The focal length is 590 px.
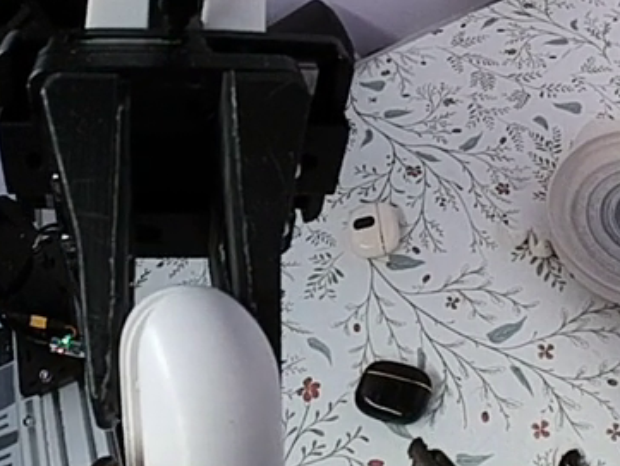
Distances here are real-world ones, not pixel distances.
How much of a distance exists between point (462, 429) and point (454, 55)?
44.0 centimetres

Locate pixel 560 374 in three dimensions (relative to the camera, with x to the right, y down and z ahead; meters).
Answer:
(0.186, 0.106, 0.400)

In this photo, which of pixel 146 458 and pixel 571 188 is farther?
pixel 571 188

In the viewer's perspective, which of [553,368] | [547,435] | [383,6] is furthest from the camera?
[383,6]

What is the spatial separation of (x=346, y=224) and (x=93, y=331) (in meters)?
0.447

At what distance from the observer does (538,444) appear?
14.70 inches

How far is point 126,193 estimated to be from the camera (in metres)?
0.118

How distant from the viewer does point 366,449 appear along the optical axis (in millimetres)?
407

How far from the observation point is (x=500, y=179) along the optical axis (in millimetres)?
528

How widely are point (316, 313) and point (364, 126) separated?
0.231 m

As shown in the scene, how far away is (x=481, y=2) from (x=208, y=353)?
2.710 feet

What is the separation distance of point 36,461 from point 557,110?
60.3 cm

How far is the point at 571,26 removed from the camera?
0.643m

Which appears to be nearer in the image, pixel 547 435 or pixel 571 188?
pixel 547 435

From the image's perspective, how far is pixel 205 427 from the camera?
0.276 feet

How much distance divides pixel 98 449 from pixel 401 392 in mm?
255

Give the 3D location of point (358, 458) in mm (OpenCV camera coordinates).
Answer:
(36, 162, 403)

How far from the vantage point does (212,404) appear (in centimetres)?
8.5

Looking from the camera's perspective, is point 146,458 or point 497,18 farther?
point 497,18

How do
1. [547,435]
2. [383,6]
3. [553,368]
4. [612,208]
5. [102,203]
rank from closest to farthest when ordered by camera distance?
[102,203] → [547,435] → [553,368] → [612,208] → [383,6]

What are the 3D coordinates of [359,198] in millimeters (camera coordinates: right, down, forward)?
(48, -33, 558)

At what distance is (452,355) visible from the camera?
1.430 feet

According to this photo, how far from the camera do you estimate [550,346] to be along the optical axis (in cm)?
41.6
